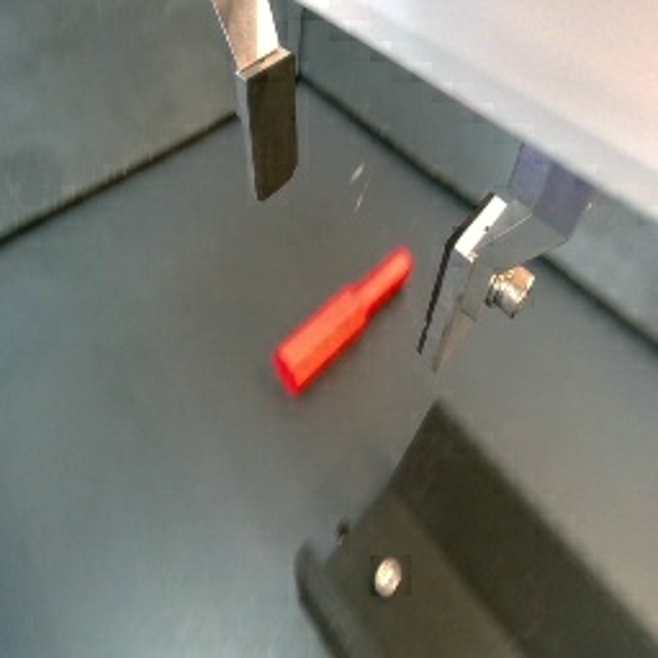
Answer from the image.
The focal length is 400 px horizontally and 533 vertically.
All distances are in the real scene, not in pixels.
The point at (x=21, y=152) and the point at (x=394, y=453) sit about 29.8cm from each other.
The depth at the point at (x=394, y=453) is 21.3cm.
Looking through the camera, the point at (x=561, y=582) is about 15.5cm away.
